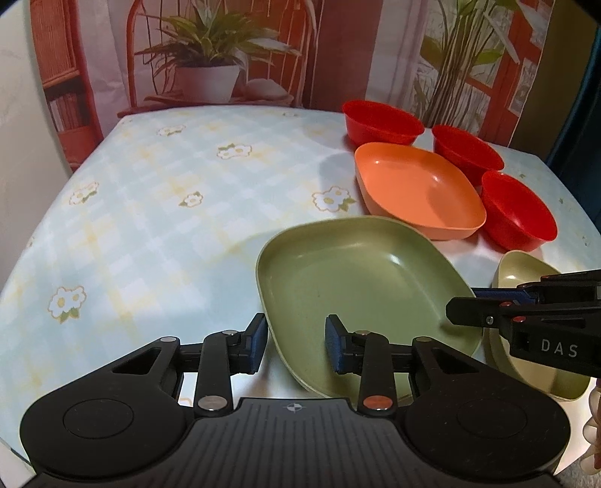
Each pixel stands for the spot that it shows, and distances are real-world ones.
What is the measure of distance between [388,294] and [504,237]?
0.17 meters

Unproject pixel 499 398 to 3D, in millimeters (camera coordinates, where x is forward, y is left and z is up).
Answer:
(50, -53, -37)

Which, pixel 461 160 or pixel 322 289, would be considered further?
pixel 461 160

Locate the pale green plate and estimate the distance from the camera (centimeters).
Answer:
[525,270], 21.3 centimeters

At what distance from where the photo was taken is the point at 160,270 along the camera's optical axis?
0.21 metres

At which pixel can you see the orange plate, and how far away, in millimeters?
[420,192], 301 millimeters

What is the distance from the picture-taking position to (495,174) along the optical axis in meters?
0.27

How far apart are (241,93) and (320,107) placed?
0.17 meters

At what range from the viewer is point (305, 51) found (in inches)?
17.24

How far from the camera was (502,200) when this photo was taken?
28.2cm

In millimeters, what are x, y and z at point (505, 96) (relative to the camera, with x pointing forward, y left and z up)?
(418, -478, 351)

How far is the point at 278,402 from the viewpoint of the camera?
61 mm

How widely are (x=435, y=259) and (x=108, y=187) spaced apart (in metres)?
0.36

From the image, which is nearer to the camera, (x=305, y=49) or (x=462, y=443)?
(x=462, y=443)

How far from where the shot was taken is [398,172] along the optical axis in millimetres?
316

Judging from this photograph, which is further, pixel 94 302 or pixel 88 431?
pixel 94 302

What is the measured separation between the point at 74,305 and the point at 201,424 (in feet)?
0.71

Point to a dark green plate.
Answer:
(367, 278)

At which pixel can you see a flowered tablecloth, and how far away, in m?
[150,225], 0.247 m

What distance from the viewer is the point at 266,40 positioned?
1.376 ft

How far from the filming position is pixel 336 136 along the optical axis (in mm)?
382
